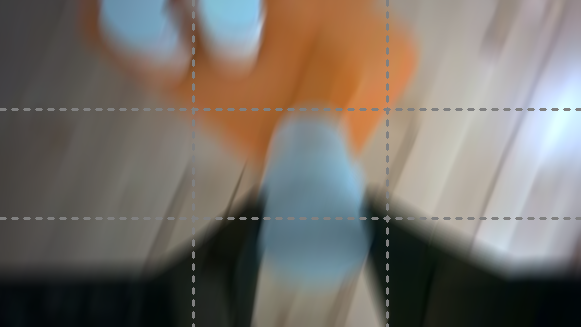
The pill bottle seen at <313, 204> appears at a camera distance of 8.8cm.
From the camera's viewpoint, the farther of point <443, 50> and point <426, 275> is point <443, 50>.
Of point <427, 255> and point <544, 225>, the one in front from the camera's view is point <427, 255>.
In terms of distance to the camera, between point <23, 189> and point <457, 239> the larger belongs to point <457, 239>.
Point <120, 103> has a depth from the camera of 23.0cm.
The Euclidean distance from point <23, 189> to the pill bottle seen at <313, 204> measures 25.0cm.
